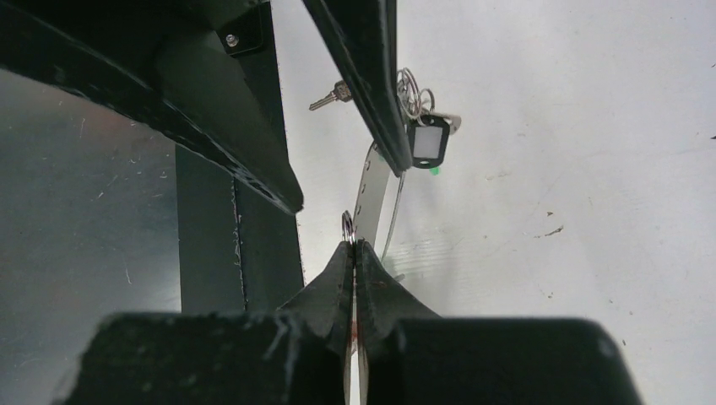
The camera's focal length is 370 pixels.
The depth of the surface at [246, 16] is 419 millimetres.
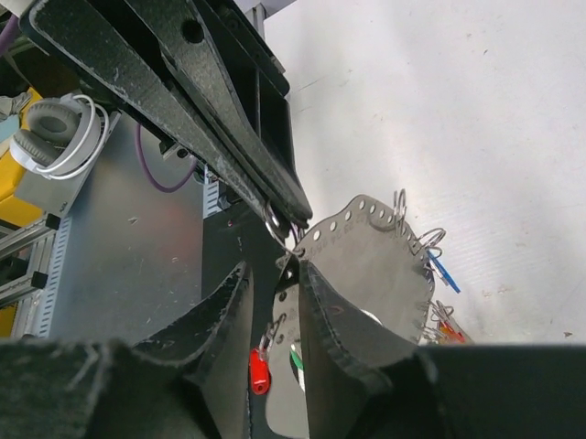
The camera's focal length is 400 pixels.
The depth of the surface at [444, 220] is 385 millimetres.
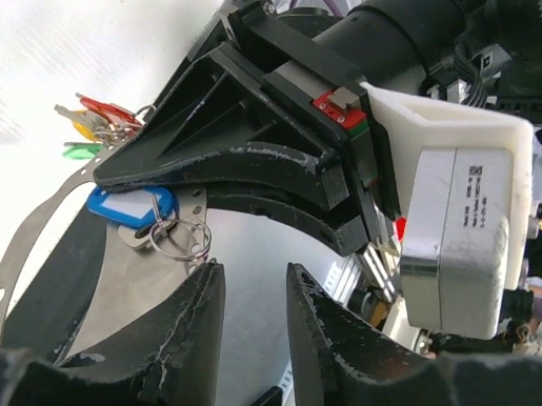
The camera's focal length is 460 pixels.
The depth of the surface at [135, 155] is 204 millimetres.
